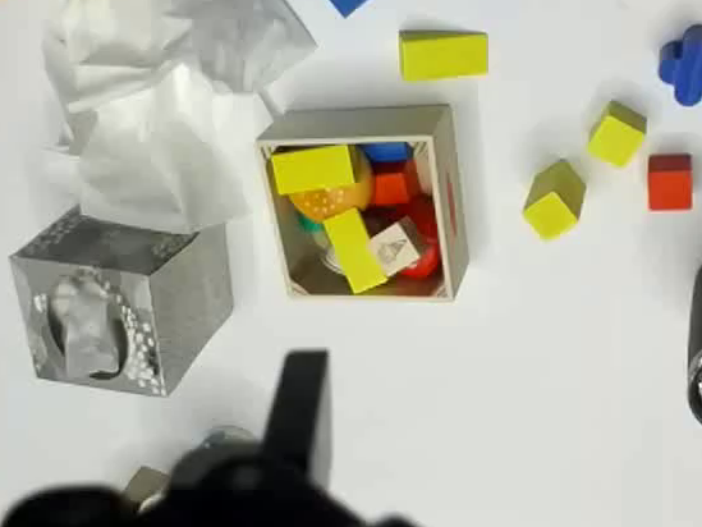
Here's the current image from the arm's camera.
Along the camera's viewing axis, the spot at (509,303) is 74.8 cm out.
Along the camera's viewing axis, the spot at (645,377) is 74.1 cm out.
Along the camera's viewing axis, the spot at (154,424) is 93.3 cm out.
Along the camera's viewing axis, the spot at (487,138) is 68.9 cm out.
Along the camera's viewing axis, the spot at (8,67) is 78.0 cm out.
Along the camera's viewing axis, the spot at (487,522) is 86.6 cm out.
